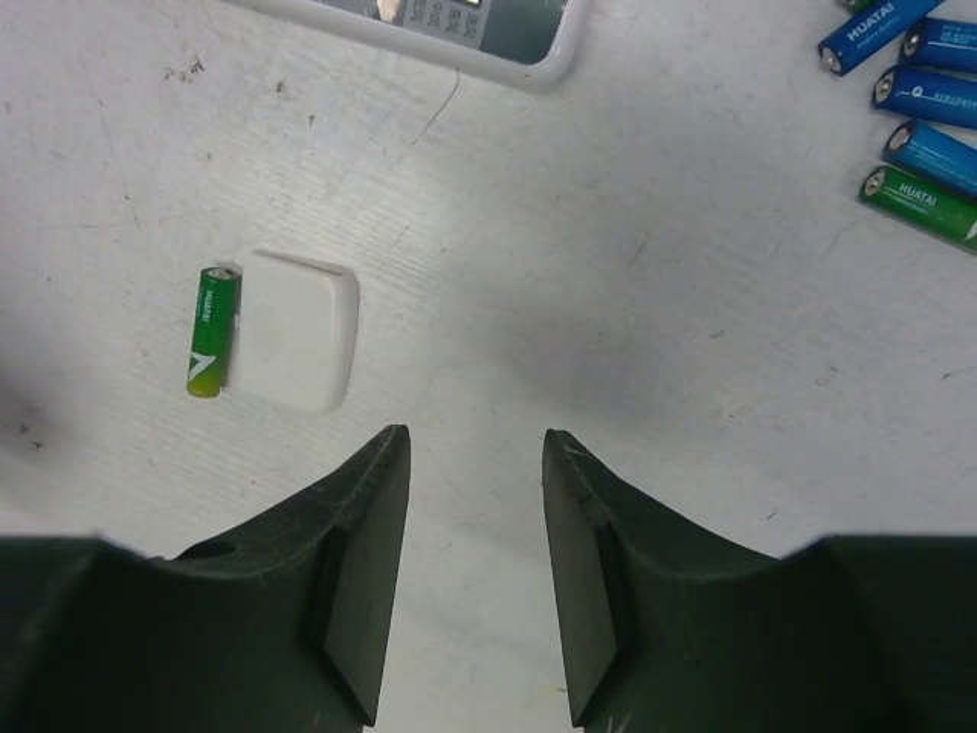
1. What's the end-to-end length of the green battery at <219, 281>?
[1] 6.1cm
[2] 4.4cm
[3] 12.1cm
[4] 8.6cm
2
